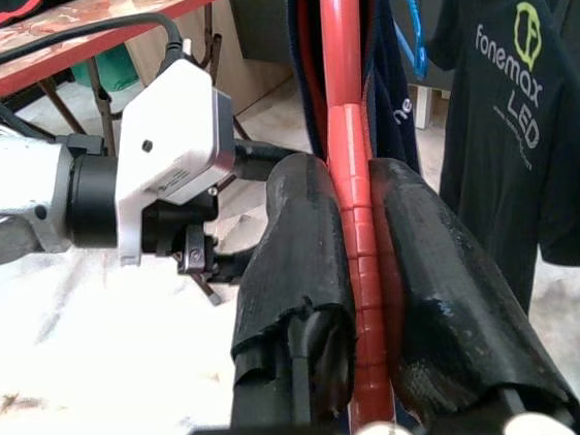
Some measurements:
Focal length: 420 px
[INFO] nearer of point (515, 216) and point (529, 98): Point (529, 98)
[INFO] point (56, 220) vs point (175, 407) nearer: Point (56, 220)
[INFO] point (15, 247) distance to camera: 20 cm
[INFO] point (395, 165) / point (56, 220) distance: 16 cm
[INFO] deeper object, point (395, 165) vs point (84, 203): Point (84, 203)
